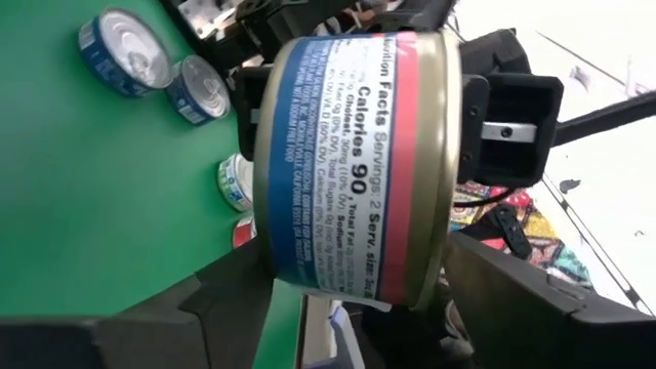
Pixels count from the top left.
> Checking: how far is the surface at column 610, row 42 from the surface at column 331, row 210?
405.2 centimeters.
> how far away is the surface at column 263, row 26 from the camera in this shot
45.9 centimeters.
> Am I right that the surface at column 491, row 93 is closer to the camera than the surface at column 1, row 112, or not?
Yep.
